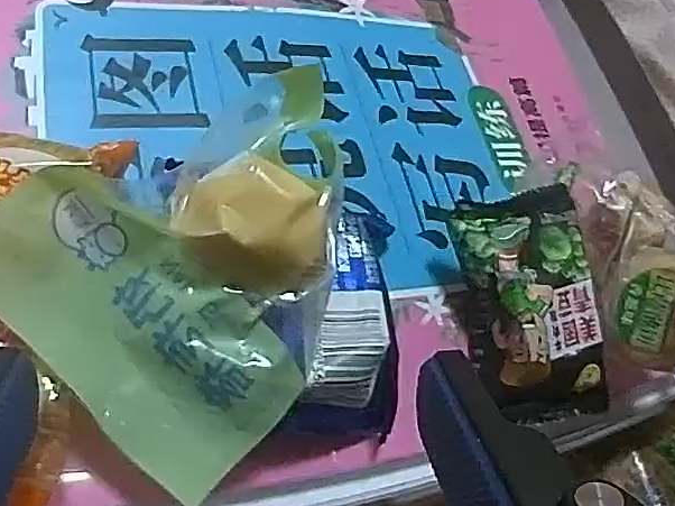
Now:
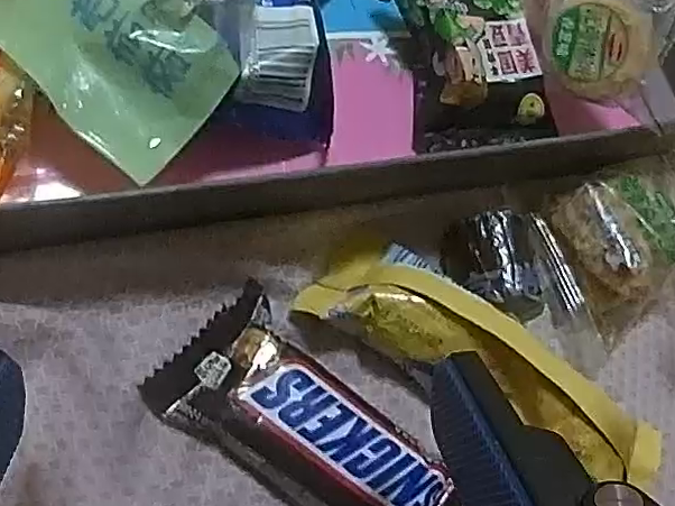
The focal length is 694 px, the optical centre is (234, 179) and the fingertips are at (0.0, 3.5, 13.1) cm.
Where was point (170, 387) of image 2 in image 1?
out of view
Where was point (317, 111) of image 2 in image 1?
[378, 408]
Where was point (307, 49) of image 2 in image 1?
[376, 350]
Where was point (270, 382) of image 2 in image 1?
out of view
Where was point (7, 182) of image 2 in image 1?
out of view
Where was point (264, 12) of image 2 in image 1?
[331, 302]
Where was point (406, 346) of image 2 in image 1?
out of view
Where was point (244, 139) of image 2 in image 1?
[298, 440]
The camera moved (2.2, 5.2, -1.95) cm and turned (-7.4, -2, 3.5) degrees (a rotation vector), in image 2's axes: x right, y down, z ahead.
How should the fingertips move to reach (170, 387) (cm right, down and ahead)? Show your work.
In image 1: out of view, so can't triangulate
Depth ≈ 16.0 cm
Right of the camera ≈ -1.5 cm
Down from the camera ≈ 5.0 cm
From the fingertips = (right, down, depth) - fingertips = (-1.5, 5.0, 16.0) - (0.0, 3.5, 13.1) = (-1.5, 1.5, 2.9) cm
Would closing now pinch that exact spot? no
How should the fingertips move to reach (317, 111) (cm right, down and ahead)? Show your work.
In image 1: (378, 408)
Lens distortion: large, but it mostly cancels out here
Without the rotation = (378, 408) rotated by (7.4, 2, -3.5) degrees = (409, 304)
Disparity in y = 304 - 111 = 193 px
Pixels from centre = 304 - 179 = 125 px
Depth = (focal length * move down - pixels from centre * move ahead) / disparity = (694 * 5.2 - 125 * (-1.95)) / 193 = (3608.8 - (-243.75)) / 193 = 3852.55 / 193 = 20.0 cm
Right of the camera = (x - centre x) * depth / focal length = (317 - 234) * 20.0 / 694 = 2.4 cm
Down from the camera = (y - centre y) * depth / focal length = (111 - 179) * 20.0 / 694 = -2.0 cm
From the fingertips = (right, down, depth) - fingertips = (2.4, -2.0, 20.0) - (0.0, 3.5, 13.1) = (2.4, -5.5, 6.9) cm
Would closing now pinch that exact spot? no
